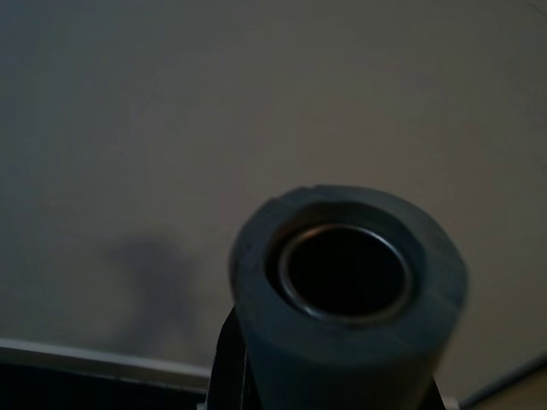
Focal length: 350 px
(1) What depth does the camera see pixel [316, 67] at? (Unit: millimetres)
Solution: 289
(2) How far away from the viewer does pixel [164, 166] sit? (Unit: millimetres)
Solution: 369
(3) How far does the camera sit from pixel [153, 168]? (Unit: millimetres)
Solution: 371
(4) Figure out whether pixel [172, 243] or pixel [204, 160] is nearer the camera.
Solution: pixel [204, 160]
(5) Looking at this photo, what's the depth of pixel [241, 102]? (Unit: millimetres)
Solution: 315
